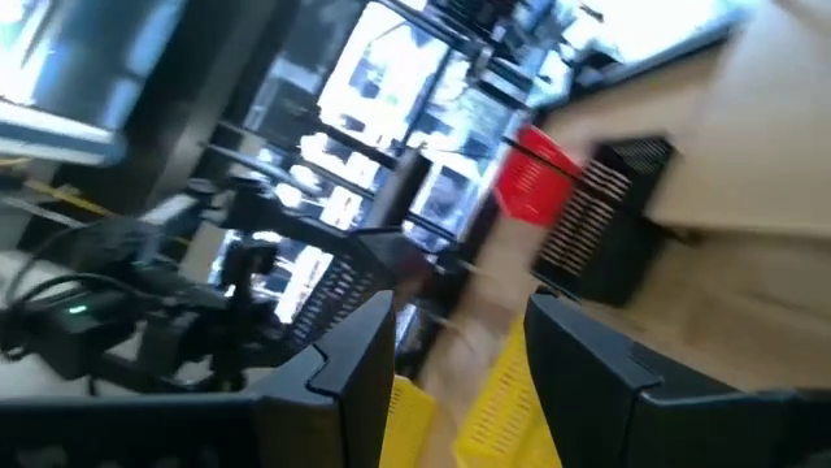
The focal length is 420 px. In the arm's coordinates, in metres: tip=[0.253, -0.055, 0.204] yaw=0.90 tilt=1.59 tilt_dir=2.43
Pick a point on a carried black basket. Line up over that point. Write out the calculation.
Carried black basket: pixel (601, 246)
Where the gripper would land: below the picture
Error right in the picture ≈ 0.010 m
Error up in the picture ≈ 0.264 m
Picture right, in the arm's axes = (cos(yaw), sin(yaw)) = (cos(0.90), sin(0.90)) = (0.622, 0.783)
Picture up, in the arm's axes = (-sin(yaw), cos(yaw)) = (-0.783, 0.622)
Move = error right × picture right + error up × picture up = 0.010 × (0.622, 0.783) + 0.264 × (-0.783, 0.622) = (-0.200, 0.172) m
Goal = tip + move = (0.253, -0.055) + (-0.200, 0.172) = (0.053, 0.117) m
Length of the move = √((-0.200)² + 0.172²) = 0.264 m
Lined up already (within 0.02 m)? 0.264 ≥ 0.02, so no
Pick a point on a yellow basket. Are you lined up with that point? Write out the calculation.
Yellow basket: pixel (503, 441)
Where the gripper would land: below the picture
Error right in the picture ≈ -0.197 m
Error up in the picture ≈ 0.233 m
Picture right, in the arm's axes = (cos(yaw), sin(yaw)) = (cos(0.90), sin(0.90)) = (0.622, 0.783)
Picture up, in the arm's axes = (-sin(yaw), cos(yaw)) = (-0.783, 0.622)
Move = error right × picture right + error up × picture up = -0.197 × (0.622, 0.783) + 0.233 × (-0.783, 0.622) = (-0.305, -0.009) m
Goal = tip + move = (0.253, -0.055) + (-0.305, -0.009) = (-0.052, -0.064) m
Length of the move = √((-0.305)² + (-0.009)²) = 0.305 m
Lined up (within 0.02 m)? 0.305 ≥ 0.02, so no
